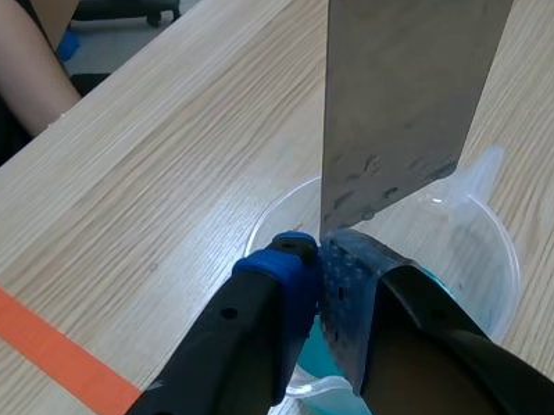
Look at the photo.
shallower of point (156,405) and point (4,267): Point (156,405).
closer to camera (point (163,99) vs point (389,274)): Point (389,274).
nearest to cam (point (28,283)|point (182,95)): Point (28,283).
